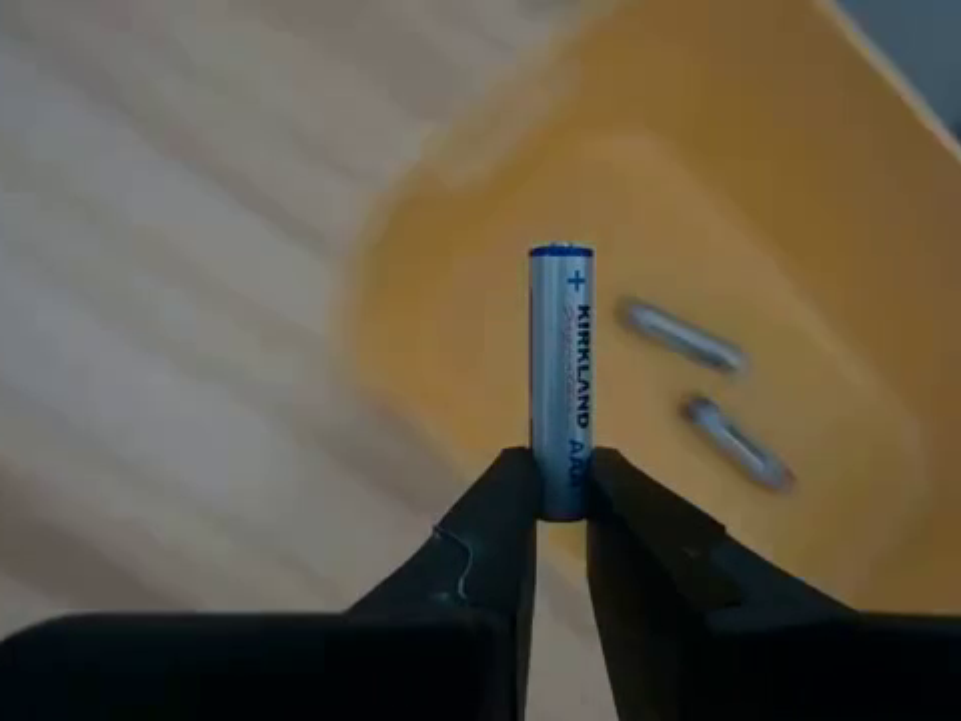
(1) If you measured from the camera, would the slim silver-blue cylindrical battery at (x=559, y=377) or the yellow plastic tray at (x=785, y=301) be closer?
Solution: The slim silver-blue cylindrical battery.
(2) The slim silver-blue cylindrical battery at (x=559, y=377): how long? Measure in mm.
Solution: 41 millimeters.
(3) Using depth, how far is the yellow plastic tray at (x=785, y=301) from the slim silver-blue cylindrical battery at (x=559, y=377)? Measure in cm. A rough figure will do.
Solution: 17 centimeters.
